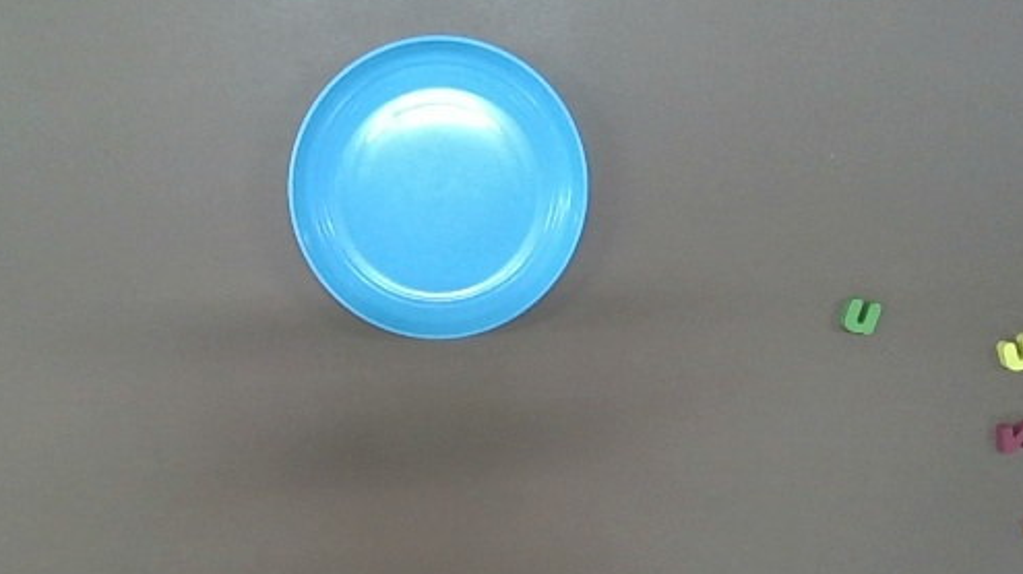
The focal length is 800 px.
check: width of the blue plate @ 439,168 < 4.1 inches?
nope
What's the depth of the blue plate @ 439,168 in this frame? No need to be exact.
The depth is 54 centimetres.
